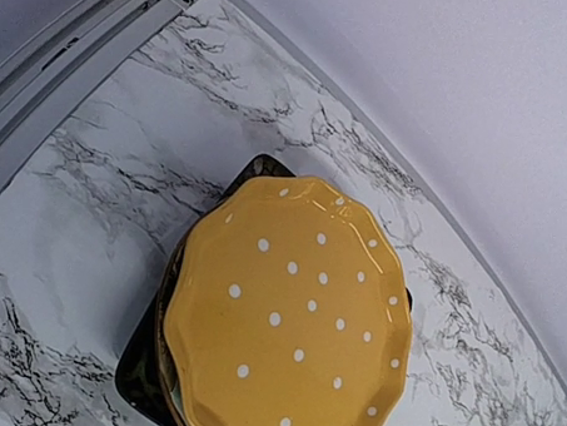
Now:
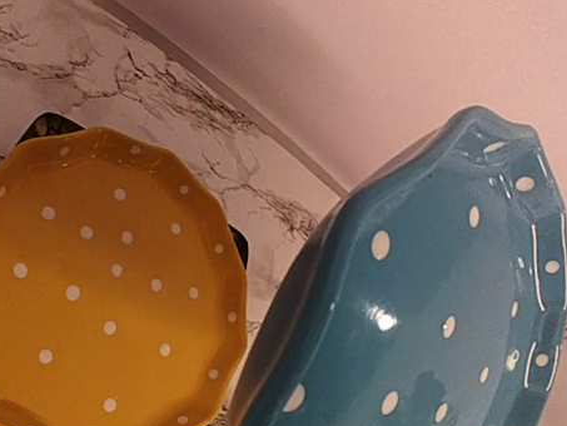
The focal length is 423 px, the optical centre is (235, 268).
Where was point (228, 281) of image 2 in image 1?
[396, 331]
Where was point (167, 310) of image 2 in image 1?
[345, 348]
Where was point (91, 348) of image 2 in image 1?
[281, 371]
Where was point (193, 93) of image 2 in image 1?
[373, 154]
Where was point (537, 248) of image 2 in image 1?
out of view
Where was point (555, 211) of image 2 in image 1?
out of view
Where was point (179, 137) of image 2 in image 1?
[361, 193]
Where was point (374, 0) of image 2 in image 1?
[540, 89]
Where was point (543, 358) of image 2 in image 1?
out of view
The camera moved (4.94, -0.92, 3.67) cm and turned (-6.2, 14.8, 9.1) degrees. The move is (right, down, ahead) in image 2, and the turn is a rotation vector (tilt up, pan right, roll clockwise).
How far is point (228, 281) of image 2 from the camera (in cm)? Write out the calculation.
In image 1: (396, 331)
Lens distortion: too large to triangulate
Estimated depth ≈ 29.5 cm
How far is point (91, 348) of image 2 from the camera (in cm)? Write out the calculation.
In image 1: (281, 371)
Lens distortion: too large to triangulate
Estimated depth ≈ 22.4 cm
